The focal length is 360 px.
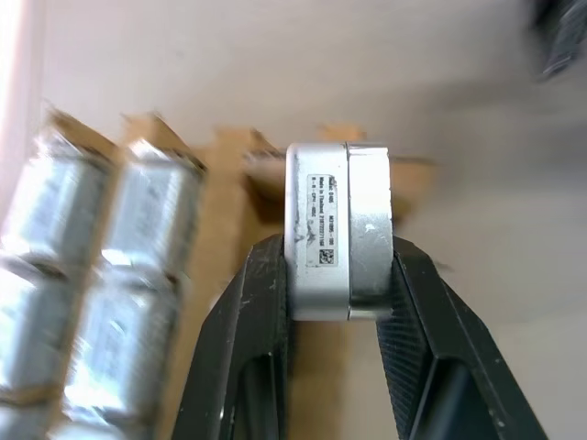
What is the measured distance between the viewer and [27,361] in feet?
0.420

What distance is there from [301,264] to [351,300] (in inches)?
0.51

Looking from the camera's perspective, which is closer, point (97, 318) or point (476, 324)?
point (476, 324)

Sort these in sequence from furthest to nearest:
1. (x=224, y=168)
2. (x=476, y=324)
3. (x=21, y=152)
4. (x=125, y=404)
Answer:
1. (x=21, y=152)
2. (x=224, y=168)
3. (x=125, y=404)
4. (x=476, y=324)

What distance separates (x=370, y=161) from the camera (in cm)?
8.4

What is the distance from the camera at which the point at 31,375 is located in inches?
5.05

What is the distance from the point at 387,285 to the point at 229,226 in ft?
0.247

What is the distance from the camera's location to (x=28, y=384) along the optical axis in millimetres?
127

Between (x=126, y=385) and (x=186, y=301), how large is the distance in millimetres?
33

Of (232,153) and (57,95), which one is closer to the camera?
(232,153)

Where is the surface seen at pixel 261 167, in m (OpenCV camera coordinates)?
(-0.012, -0.020, 0.133)

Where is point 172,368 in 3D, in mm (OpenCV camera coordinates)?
(-43, 52, 126)

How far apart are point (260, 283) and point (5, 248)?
127 millimetres

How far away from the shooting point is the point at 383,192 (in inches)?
3.20

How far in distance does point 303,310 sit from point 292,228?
0.70 inches

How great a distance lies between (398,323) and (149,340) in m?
0.087

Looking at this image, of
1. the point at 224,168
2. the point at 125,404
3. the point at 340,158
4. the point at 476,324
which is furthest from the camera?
the point at 224,168

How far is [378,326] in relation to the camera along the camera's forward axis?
8.9 centimetres

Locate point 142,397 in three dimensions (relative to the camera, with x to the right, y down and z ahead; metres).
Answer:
(-0.050, 0.058, 0.117)

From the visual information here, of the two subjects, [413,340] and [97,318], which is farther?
[97,318]

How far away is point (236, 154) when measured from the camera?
0.143 metres

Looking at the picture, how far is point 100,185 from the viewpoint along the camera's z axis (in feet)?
0.493

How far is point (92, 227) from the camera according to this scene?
5.76 inches
